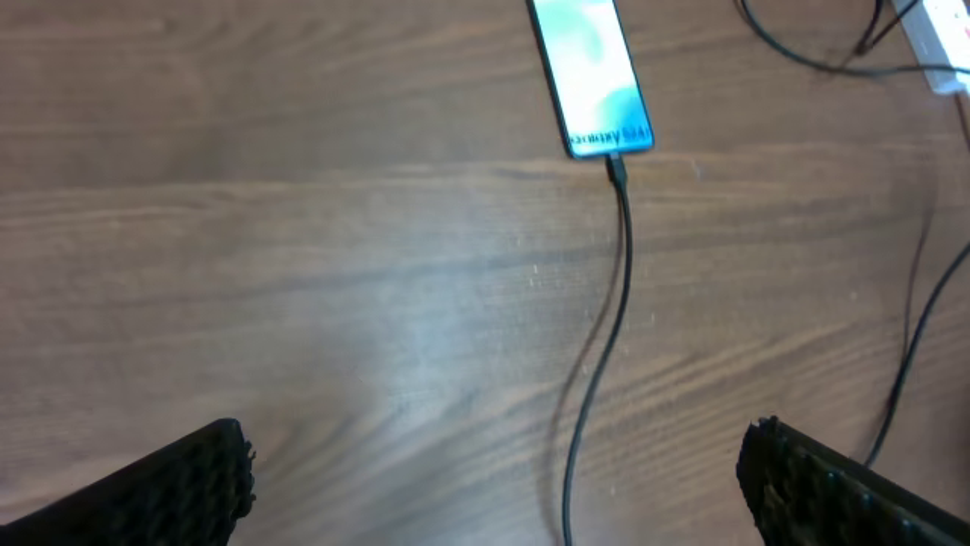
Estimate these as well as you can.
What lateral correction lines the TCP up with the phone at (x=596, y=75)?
right: 3.5in
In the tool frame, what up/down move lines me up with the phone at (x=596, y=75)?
up: 1.7in
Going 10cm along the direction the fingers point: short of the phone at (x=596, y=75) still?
yes
